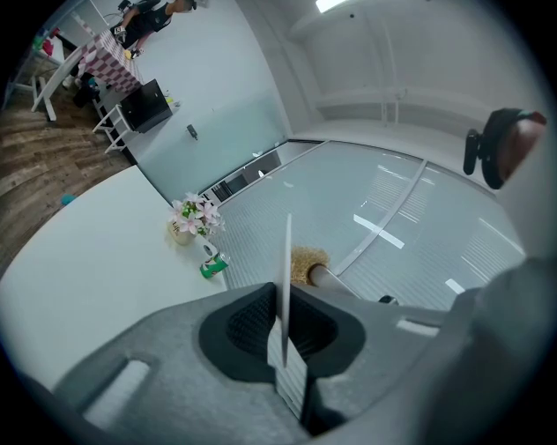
Along the viewing direction, how far away is the spot at pixel 233,166 in centimetres? No need to be exact.
197

At what distance from the camera does the spot at pixel 249,199 appear in centimetres? No need to be exact.
111

Camera distance of the spot at pixel 169,248 in centimetres? No need to be exact.
37

dist the spot at pixel 233,166 to the spot at pixel 328,123 in centimetres? No need to be exact.
197

Distance of the spot at pixel 367,246 from camera < 94 centimetres? True or false?
true

